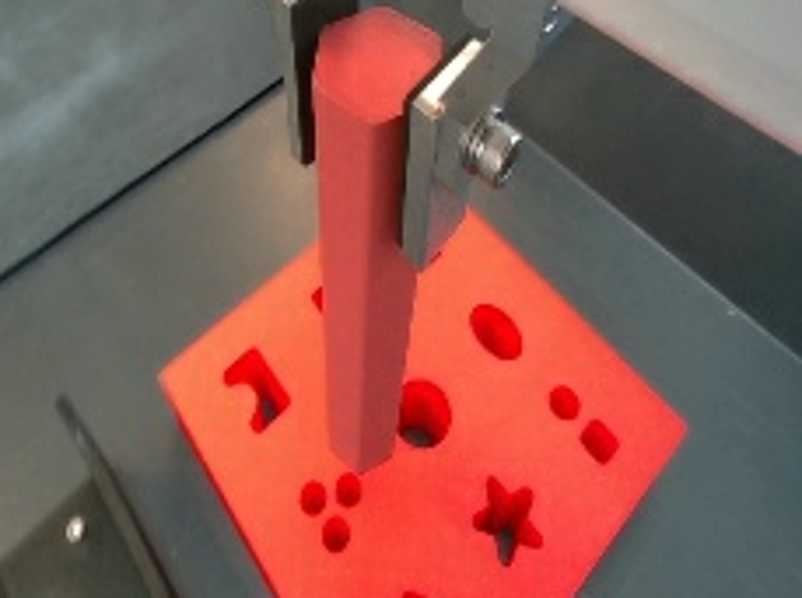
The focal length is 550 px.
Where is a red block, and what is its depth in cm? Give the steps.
Pixel: (537, 442)
Edge pixels: (275, 592), (575, 318)
Apparent size = sqrt((575 - 275)^2 + (592 - 318)^2) = 406 px
Actual size ≈ 22.4 cm
Depth = focal length * actual size / apparent size = 550 * 22.4 / 406 = 30.3 cm
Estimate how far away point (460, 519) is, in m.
0.297
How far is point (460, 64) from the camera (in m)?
0.112
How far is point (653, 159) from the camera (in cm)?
42.0
